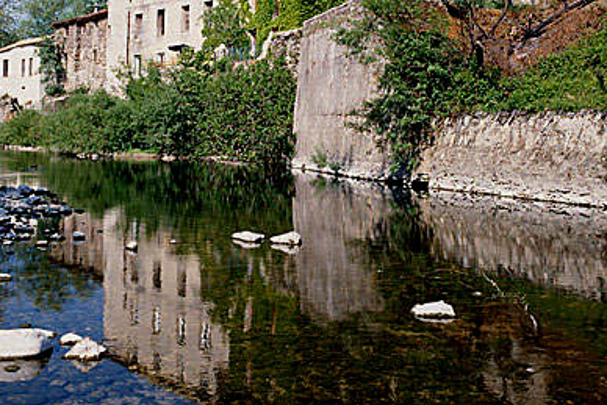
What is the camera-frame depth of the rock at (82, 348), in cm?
521.7
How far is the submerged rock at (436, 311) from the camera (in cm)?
637.1
